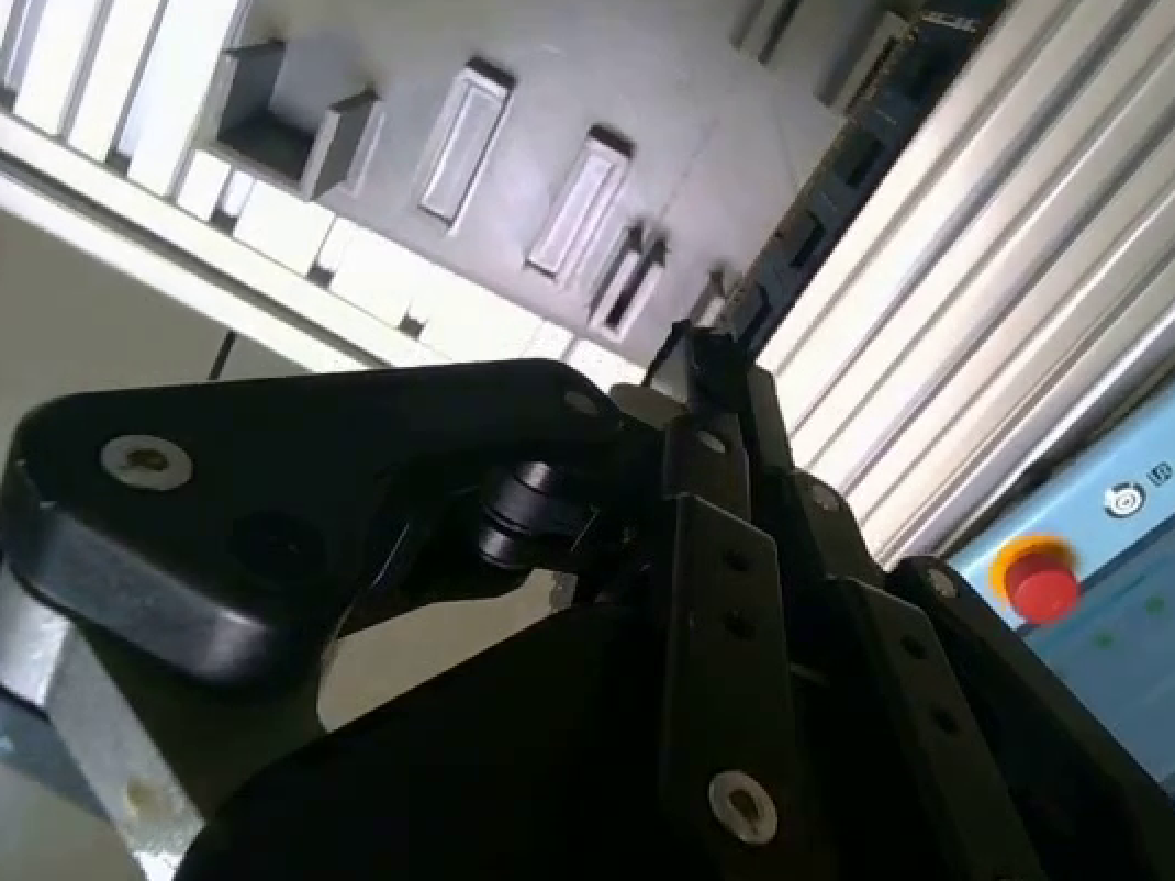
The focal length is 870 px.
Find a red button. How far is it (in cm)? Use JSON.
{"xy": [1044, 589], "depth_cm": 36.2}
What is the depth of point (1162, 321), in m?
0.36
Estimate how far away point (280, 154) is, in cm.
29.1
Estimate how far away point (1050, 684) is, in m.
0.10
